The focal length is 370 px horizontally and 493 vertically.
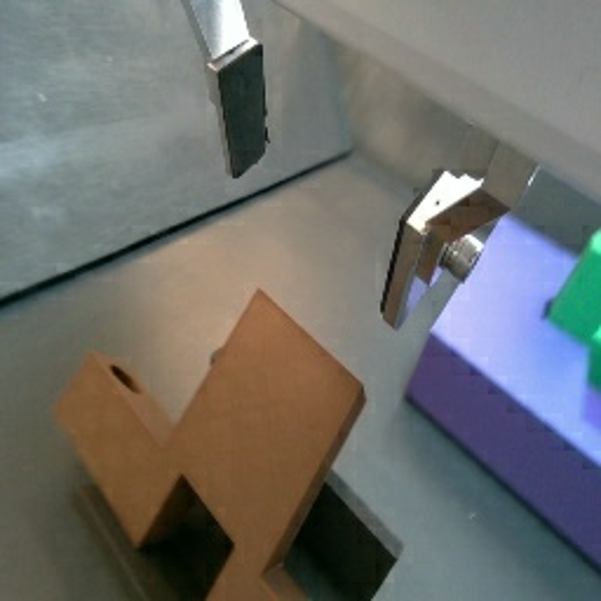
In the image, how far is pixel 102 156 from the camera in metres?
0.31

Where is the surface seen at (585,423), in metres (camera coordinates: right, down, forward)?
(0.184, 0.059, 0.228)

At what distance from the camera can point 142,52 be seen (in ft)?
1.14

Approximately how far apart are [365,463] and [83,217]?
255mm

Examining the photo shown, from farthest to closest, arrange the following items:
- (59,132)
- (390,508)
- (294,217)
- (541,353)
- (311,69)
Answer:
(311,69)
(294,217)
(59,132)
(541,353)
(390,508)

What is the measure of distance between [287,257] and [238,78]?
228 millimetres

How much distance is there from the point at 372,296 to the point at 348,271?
34mm

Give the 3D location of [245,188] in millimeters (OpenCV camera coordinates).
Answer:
(-54, -93, 407)

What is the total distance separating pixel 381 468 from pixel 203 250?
0.21 m

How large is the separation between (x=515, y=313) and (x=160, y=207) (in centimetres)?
31.1

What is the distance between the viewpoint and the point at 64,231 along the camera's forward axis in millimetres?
279

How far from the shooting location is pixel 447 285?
403 millimetres

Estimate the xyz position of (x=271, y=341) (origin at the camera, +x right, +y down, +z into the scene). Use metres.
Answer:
(-0.010, 0.014, 0.164)

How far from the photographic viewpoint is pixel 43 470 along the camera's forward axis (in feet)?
0.64

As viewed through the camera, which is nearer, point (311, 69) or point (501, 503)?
point (501, 503)

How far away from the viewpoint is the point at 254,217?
399mm

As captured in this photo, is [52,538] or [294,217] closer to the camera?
[52,538]

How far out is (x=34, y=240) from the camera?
264 mm

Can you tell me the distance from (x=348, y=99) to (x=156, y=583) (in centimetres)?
54.9

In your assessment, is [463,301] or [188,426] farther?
[463,301]

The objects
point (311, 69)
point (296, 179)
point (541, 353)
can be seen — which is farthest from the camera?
point (311, 69)

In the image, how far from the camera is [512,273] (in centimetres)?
33.3

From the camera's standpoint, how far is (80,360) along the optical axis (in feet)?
0.79
